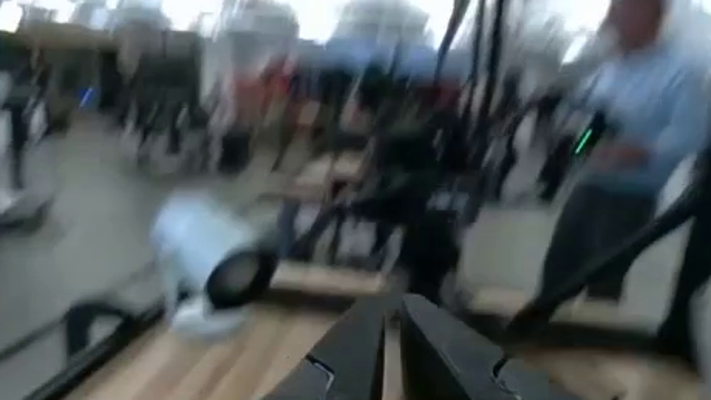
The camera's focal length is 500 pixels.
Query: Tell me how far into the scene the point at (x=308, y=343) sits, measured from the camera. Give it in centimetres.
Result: The camera is 66.0 centimetres from the point at (x=308, y=343).
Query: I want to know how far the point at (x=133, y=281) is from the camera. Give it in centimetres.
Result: It's 292.0 centimetres away.
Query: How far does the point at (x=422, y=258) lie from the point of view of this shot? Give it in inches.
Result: About 28.0 inches from the camera.
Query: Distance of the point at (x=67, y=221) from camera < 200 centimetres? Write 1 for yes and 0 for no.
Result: 0
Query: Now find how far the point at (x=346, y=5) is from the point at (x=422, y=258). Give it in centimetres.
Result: Best guess: 446.5 centimetres.
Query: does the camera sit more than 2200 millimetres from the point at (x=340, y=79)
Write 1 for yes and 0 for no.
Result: 1
